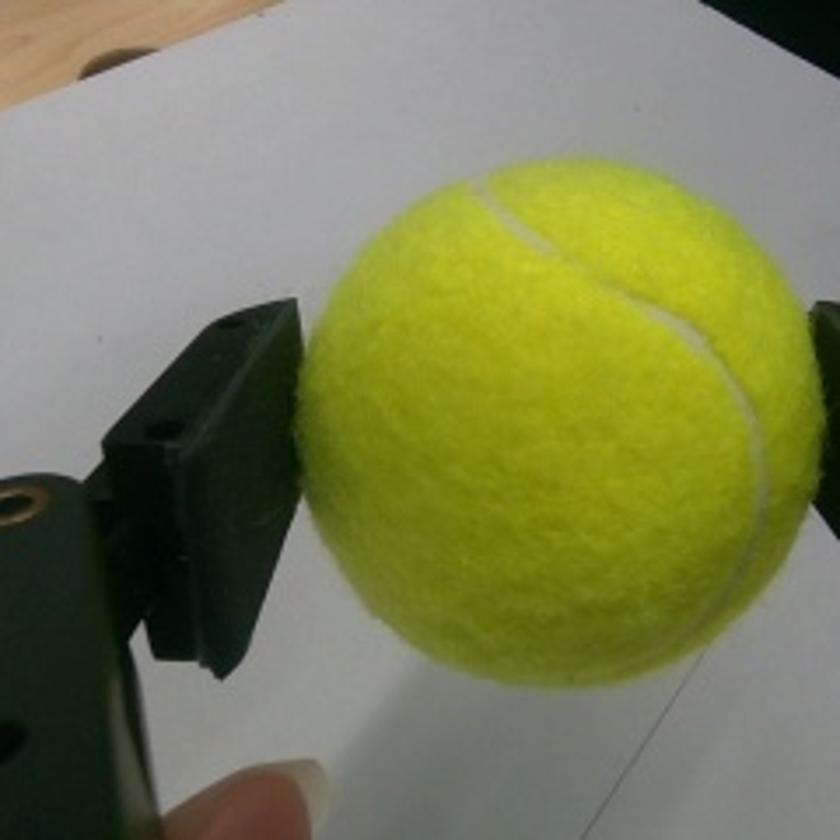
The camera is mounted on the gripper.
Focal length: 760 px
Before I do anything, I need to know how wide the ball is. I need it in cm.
Roughly 6.5 cm

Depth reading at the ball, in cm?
Roughly 8.2 cm

